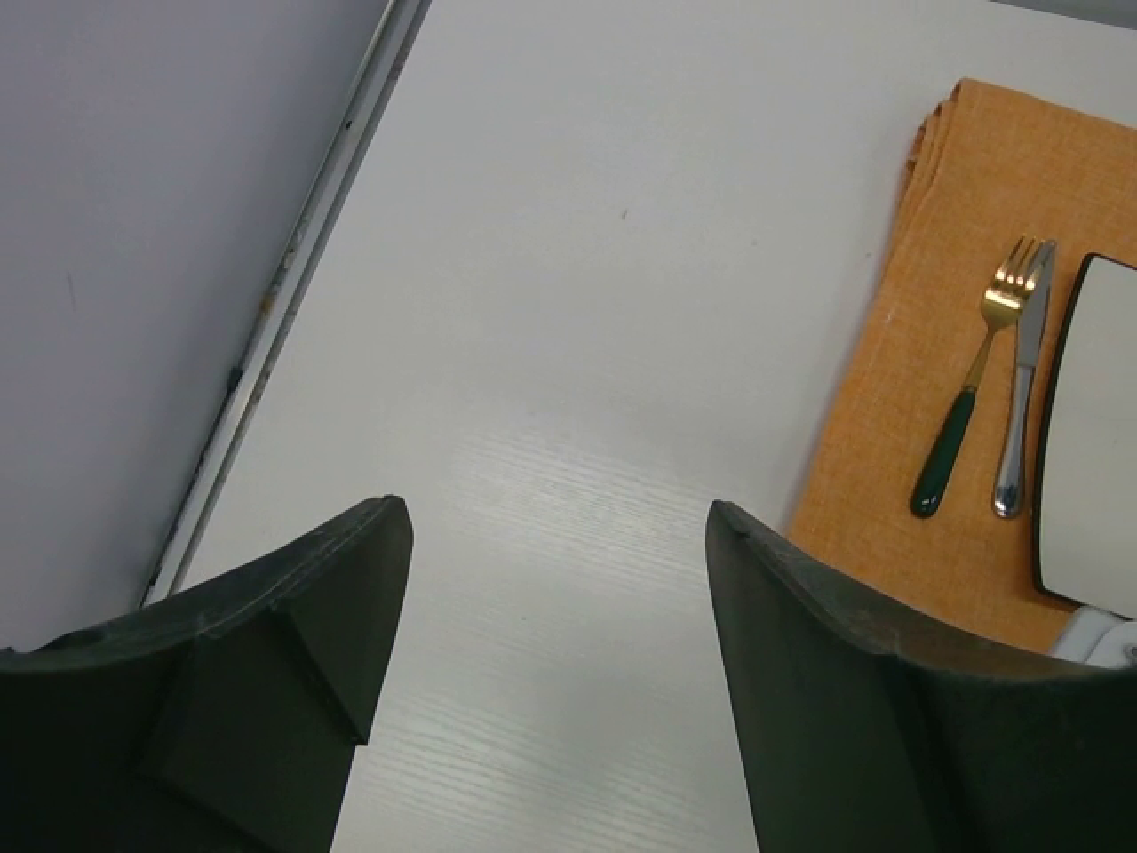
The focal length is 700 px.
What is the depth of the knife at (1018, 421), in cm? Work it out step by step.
True size ≈ 14.7 cm
Endpoints: (1006, 518), (1036, 287)
Size in pixels = √((1036 − 1006)² + (518 − 287)²) = 233 px
Depth = focal length × true size ÷ size in pixels = 700 × 14.7 ÷ 233 = 44.2 cm
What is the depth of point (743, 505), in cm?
42.6
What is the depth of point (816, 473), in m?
0.410
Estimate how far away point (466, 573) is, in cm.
42.7
